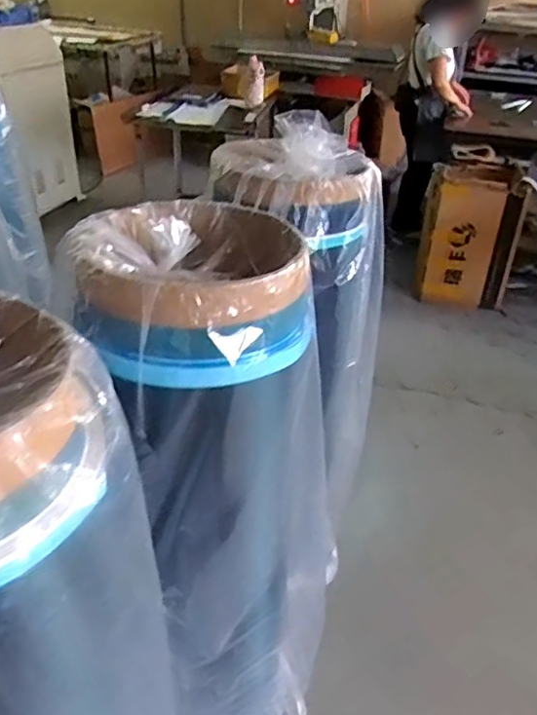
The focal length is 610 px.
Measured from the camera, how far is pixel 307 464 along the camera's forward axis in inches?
41.06

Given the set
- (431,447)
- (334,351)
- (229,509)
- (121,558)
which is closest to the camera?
(121,558)

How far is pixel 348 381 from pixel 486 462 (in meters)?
1.119

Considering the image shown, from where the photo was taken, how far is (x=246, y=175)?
1049 millimetres

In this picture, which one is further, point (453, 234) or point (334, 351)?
point (453, 234)

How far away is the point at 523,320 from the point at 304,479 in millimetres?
2002

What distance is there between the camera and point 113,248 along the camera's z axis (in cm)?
79.5

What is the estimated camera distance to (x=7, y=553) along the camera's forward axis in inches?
19.24

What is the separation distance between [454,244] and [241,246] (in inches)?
78.52

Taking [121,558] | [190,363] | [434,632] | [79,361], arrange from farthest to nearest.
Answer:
1. [434,632]
2. [190,363]
3. [121,558]
4. [79,361]

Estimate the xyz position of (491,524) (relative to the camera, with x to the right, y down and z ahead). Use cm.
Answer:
(72.1, 54.0, 193.8)

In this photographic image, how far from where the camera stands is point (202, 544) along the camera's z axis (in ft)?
3.131

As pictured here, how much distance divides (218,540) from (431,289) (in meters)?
2.139

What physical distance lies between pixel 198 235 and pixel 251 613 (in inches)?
27.68

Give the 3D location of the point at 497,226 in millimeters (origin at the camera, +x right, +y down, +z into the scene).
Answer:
(944, -540, 2503)

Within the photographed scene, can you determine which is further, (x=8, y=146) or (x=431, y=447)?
(x=431, y=447)

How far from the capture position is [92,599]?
0.633 metres

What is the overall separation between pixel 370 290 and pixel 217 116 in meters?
1.823

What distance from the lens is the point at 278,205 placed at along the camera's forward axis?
104.1 centimetres

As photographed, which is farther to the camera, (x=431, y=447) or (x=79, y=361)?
(x=431, y=447)

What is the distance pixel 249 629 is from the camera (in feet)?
3.748

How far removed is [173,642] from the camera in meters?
1.010

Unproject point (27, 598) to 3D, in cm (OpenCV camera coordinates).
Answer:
(-20.8, 20.9, 52.9)
